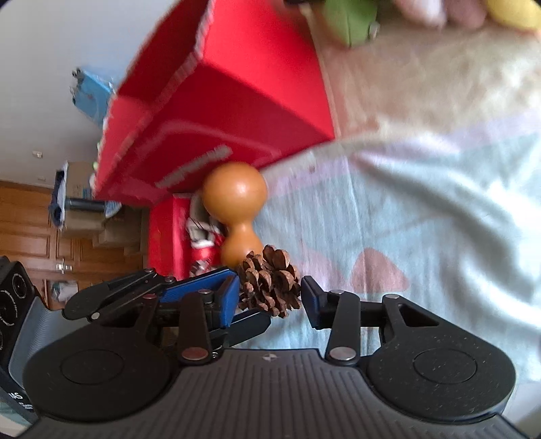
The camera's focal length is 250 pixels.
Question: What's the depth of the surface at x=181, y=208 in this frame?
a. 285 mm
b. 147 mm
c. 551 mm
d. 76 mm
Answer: a. 285 mm

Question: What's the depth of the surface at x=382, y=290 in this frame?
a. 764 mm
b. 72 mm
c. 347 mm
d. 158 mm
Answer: d. 158 mm

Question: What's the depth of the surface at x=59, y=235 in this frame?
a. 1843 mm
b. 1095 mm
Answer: a. 1843 mm

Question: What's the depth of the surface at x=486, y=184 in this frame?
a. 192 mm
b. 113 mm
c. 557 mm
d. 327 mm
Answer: b. 113 mm

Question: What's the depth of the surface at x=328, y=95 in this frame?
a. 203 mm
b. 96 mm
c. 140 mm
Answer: a. 203 mm

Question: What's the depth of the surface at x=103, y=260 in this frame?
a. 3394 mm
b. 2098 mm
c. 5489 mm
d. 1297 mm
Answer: b. 2098 mm

